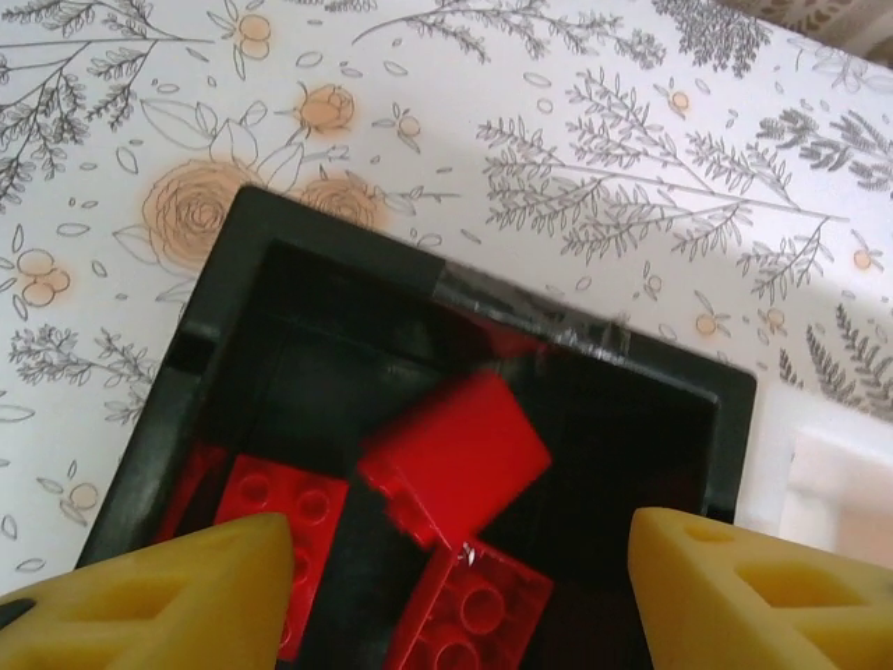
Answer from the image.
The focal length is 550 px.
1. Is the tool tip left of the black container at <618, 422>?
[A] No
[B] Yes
[B] Yes
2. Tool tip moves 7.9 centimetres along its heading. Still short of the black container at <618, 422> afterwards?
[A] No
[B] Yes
[A] No
